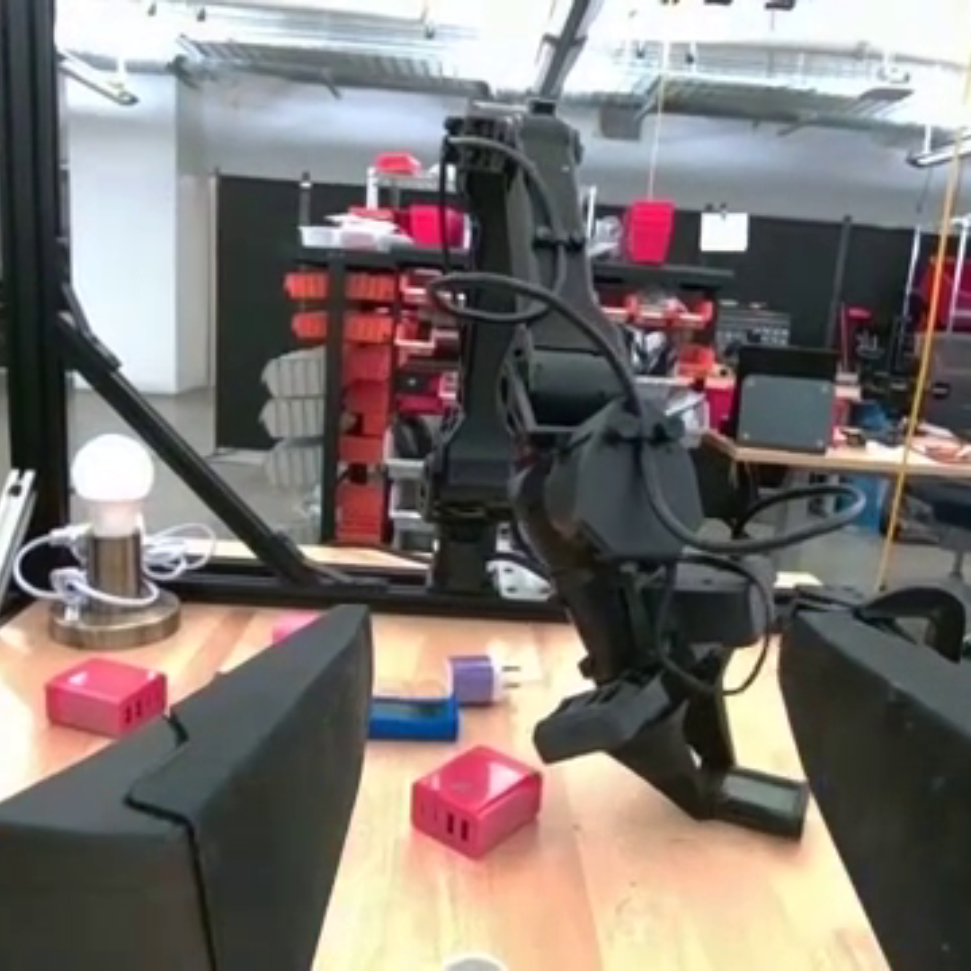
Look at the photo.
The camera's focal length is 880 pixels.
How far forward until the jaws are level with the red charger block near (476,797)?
The red charger block near (476,797) is 10.4 in ahead.
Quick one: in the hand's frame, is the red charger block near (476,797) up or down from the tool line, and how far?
Target offset 9.6 in down.
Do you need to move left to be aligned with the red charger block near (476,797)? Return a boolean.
true
